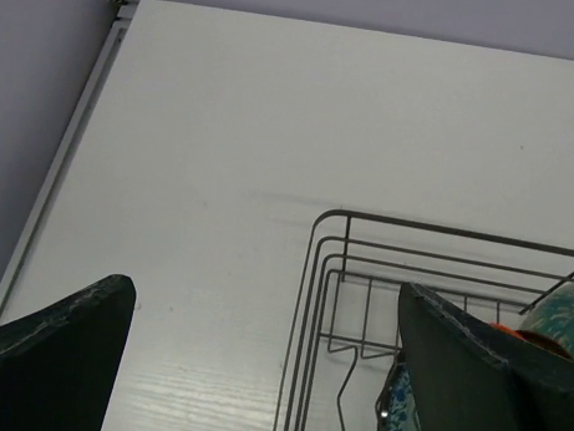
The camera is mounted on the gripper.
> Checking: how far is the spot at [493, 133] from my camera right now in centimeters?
56.5
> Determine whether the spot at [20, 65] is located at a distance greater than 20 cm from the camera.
yep
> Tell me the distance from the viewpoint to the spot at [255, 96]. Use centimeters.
58.0
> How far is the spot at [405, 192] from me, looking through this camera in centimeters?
52.7
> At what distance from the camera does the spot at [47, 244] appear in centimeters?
48.9
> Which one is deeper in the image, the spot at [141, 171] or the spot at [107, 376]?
spot at [141, 171]
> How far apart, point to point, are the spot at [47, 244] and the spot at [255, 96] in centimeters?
28.1
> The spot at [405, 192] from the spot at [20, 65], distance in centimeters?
42.5
